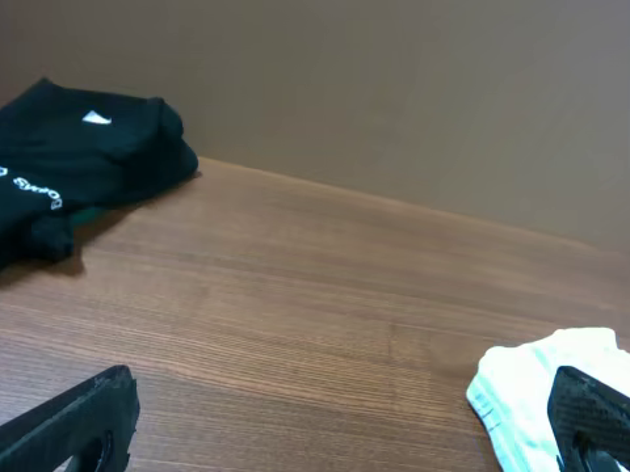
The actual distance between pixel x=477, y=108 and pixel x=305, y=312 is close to 36.6 cm.
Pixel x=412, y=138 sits 57.7 cm from the camera.
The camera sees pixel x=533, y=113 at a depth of 54.2 cm.
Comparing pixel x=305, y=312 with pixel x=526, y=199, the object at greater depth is pixel x=526, y=199.
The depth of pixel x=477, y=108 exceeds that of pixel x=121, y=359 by 24.6 cm.
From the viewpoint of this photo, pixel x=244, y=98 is 57.3 cm away.
